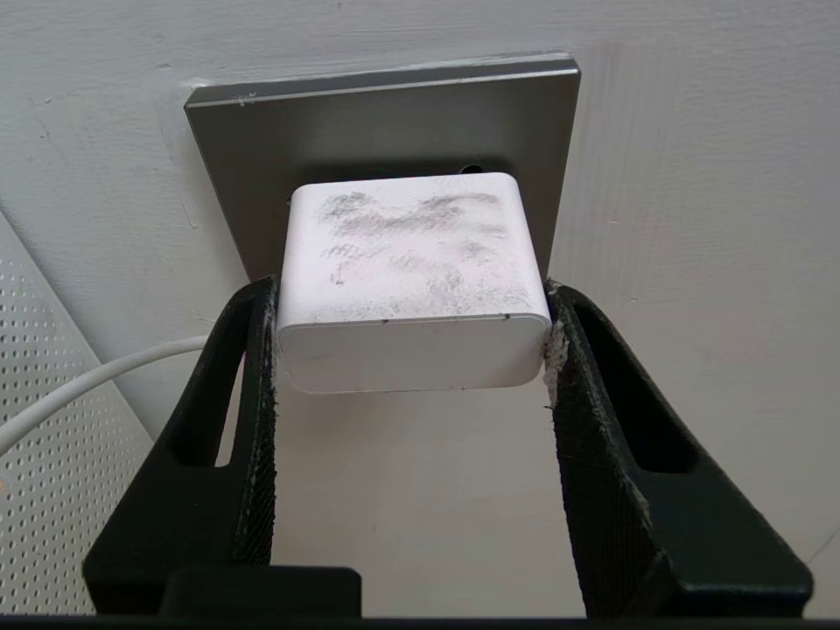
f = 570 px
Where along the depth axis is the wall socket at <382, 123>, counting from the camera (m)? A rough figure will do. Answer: 0.13 meters
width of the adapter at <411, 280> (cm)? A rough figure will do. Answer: 6 centimeters
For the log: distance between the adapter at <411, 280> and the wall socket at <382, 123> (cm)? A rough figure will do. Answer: 4 centimeters
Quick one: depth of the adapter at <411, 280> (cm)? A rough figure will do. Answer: 12 centimeters
